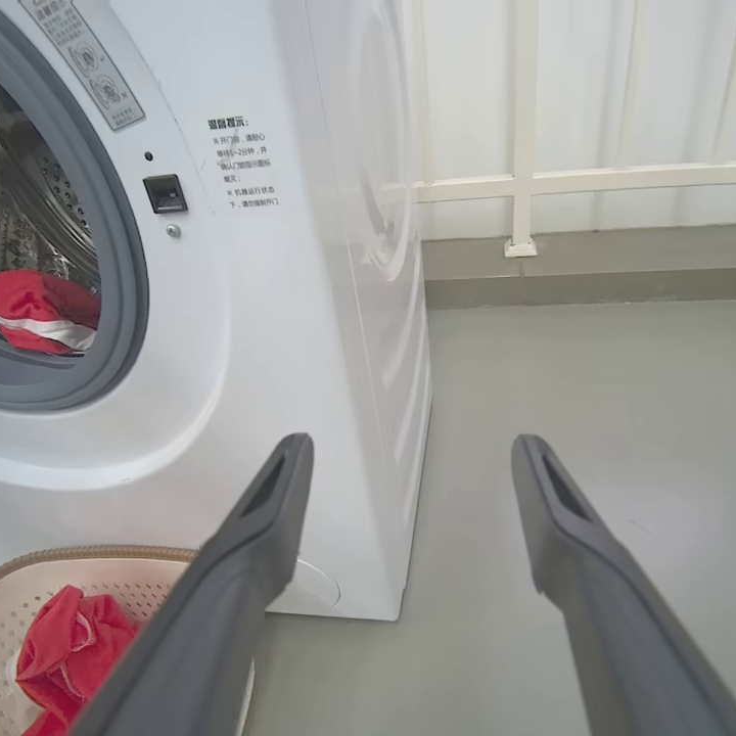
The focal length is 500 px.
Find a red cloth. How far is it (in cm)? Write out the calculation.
Pixel: (39, 308)
Edges: (29, 349), (48, 274)
Span in the image = sqrt((48 - 29)^2 + (349 - 274)^2) = 77 px
Actual span ≈ 8.0 cm
Distance = focal length * actual span / span in the image = 500 * 8.0 / 77 = 51.9 cm
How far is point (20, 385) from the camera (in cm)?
43.8
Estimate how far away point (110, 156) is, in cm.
30.5
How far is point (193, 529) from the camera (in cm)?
49.5
